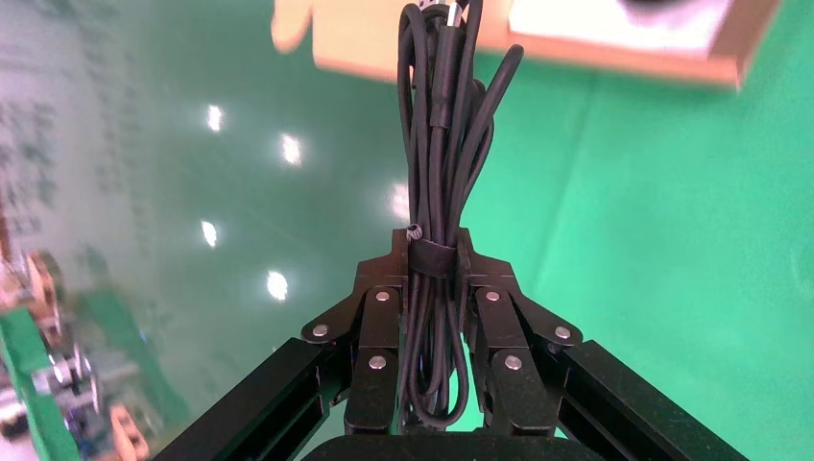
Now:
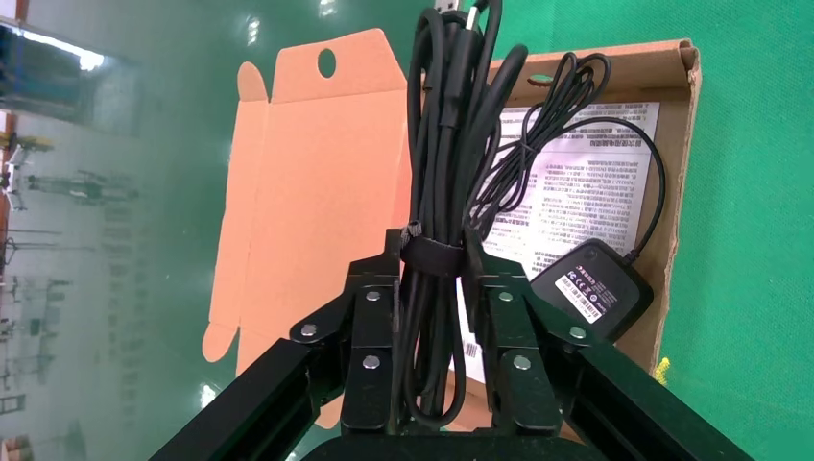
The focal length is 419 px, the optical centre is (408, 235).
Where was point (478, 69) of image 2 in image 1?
moved
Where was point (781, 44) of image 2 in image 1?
out of view
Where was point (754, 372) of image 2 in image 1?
out of view
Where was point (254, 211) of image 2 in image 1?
out of view
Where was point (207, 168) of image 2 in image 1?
out of view
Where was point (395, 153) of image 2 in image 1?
out of view
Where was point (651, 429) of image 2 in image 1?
on the gripper
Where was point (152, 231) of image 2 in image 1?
out of view
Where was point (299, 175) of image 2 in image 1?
out of view
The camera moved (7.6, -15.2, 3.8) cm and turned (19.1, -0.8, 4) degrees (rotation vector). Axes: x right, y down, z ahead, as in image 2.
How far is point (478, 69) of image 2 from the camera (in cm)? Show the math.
Match in image 1: it moved, so can't triangulate
Estimated depth ≈ 14.3 cm
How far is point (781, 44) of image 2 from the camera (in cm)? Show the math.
Match in image 1: out of view, so can't triangulate
Estimated depth ≈ 20.8 cm
